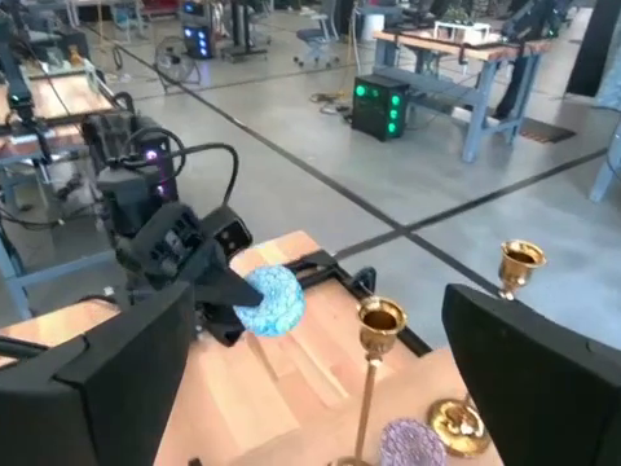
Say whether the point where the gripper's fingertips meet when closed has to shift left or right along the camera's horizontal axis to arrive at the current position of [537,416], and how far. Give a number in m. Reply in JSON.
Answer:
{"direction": "right", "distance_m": 0.036}

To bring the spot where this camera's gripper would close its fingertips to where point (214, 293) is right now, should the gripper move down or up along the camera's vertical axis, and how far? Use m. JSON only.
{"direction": "down", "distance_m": 0.036}

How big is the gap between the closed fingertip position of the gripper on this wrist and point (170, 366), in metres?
0.041

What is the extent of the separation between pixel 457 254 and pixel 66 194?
89.69 inches

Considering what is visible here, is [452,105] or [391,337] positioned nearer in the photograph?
[391,337]

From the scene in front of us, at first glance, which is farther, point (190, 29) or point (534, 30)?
point (190, 29)

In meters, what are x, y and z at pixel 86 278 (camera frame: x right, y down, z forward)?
(-1.116, 0.228, 2.016)

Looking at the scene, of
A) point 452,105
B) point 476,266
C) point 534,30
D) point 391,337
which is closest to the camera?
point 391,337

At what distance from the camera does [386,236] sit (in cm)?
255.2

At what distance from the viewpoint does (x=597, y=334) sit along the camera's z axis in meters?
1.937

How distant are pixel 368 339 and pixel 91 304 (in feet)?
2.362

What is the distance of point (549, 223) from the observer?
270.8 centimetres

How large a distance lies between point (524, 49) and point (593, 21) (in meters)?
1.939

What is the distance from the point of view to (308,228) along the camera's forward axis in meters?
2.612

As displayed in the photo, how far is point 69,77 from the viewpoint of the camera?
222.1cm

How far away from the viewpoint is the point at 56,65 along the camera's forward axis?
236.0cm

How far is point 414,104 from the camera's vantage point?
396.9 centimetres

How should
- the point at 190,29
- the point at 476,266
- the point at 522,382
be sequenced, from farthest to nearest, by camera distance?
the point at 190,29 > the point at 476,266 > the point at 522,382

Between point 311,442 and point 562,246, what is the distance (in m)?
2.504

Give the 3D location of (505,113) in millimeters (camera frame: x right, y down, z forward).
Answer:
(1662, -1026, 3686)

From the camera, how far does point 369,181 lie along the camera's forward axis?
10.312 ft

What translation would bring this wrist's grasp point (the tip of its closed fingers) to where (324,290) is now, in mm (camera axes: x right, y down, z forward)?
(23, 101, 764)

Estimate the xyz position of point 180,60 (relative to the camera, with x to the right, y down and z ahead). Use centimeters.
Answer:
(-176.6, -234.2, 556.3)

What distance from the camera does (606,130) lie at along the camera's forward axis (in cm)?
406.4

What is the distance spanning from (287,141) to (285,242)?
287.1 centimetres

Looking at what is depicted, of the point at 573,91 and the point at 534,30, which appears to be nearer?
the point at 534,30

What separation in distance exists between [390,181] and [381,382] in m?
2.731
